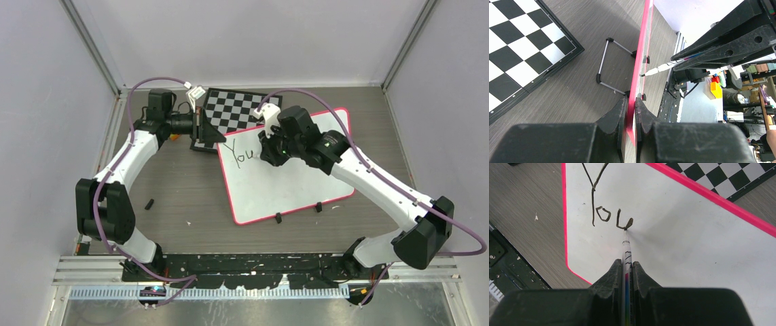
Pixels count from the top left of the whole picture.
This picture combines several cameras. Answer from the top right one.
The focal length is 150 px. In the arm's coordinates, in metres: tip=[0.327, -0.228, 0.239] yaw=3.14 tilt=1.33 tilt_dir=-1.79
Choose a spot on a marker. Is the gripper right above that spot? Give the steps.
Marker: at (661, 68)
Spot straight below the gripper: (563, 120)
Offset right in the image ≈ 0.077 m
Offset up in the image ≈ 0.067 m
Image right, in the arm's axes = (cos(yaw), sin(yaw)) = (cos(3.14), sin(3.14)) = (-1.000, 0.002)
Image up, in the arm's axes = (-sin(yaw), cos(yaw)) = (-0.002, -1.000)
Move = offset right × image right + offset up × image up = 0.077 × (-1.000, 0.002) + 0.067 × (-0.002, -1.000) = (-0.077, -0.067) m
New position = tip + move = (0.327, -0.228) + (-0.077, -0.067) = (0.250, -0.295) m
Distance to move = √((-0.077)² + (-0.067)²) = 0.102 m
Lined up (within 0.02 m)? 0.102 ≥ 0.02, so no
